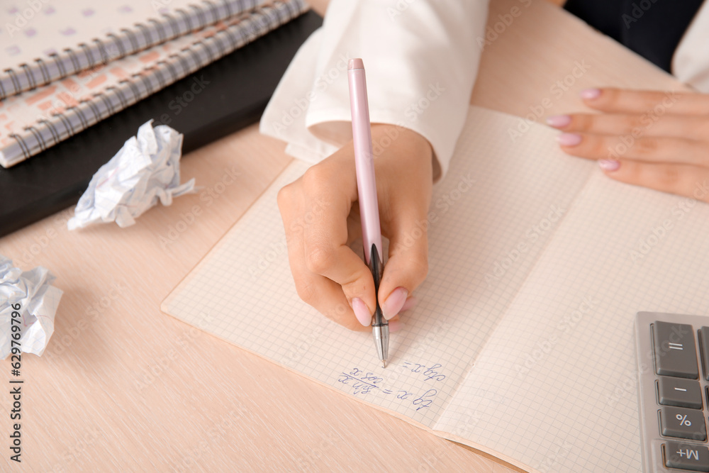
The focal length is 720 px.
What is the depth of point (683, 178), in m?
0.357
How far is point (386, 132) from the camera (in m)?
0.347
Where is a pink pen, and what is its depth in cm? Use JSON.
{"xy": [366, 195], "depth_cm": 30.2}
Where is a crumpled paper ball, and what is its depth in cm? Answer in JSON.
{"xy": [134, 179], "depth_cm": 33.1}
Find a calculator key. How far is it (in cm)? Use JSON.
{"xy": [674, 350], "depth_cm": 29.7}
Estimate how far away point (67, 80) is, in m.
0.364
